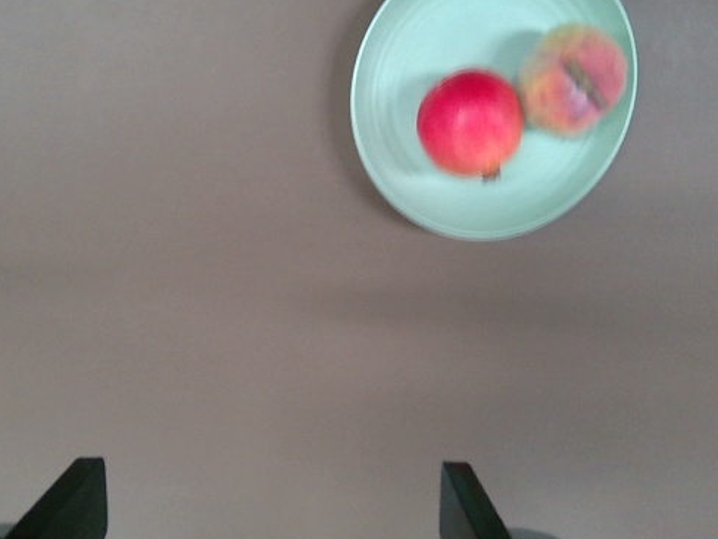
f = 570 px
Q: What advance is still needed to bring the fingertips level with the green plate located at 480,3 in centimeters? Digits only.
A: 30.3
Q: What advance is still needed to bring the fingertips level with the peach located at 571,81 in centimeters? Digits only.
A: 25.9
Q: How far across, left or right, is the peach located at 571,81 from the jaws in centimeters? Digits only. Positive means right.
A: +19.6
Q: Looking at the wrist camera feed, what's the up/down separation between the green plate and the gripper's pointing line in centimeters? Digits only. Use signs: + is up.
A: +23.1
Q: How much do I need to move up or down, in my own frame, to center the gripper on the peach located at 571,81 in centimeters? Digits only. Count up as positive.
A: +16.3
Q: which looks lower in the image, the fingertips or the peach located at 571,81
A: the fingertips
